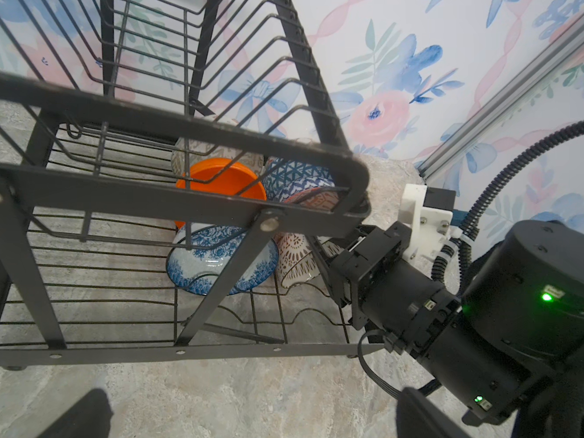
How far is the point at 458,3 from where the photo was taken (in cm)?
50.8

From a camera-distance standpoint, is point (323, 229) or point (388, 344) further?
point (388, 344)

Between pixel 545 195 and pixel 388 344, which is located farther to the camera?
pixel 545 195

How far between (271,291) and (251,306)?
0.122ft

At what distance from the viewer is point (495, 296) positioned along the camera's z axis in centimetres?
18.6

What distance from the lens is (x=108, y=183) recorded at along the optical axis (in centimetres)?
9.3

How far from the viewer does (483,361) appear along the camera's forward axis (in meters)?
0.20

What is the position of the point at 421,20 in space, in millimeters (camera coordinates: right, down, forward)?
(197, -287, 509)

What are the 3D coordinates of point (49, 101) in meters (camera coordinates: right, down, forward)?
(-0.064, -0.029, 0.072)

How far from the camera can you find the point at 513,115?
694mm

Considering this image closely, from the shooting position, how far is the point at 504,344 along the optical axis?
0.617 ft

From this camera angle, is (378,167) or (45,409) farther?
(378,167)

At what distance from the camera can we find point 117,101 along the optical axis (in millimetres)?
78

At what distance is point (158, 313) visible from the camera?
30.4cm

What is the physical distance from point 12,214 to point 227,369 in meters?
0.28

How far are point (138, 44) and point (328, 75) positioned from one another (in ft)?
0.99

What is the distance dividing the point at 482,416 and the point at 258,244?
0.19 m
